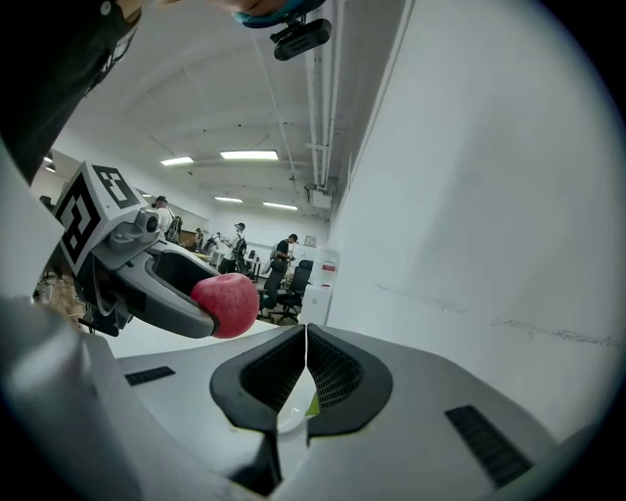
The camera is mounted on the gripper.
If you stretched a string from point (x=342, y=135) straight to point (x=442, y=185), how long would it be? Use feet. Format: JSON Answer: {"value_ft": 9.7}
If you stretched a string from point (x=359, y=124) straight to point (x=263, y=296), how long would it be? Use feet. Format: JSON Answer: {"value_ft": 9.2}
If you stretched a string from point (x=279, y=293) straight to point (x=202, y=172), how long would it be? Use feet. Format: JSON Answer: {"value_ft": 16.2}
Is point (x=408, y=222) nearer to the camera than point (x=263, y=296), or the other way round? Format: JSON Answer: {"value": "point (x=408, y=222)"}
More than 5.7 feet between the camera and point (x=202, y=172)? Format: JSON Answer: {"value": true}
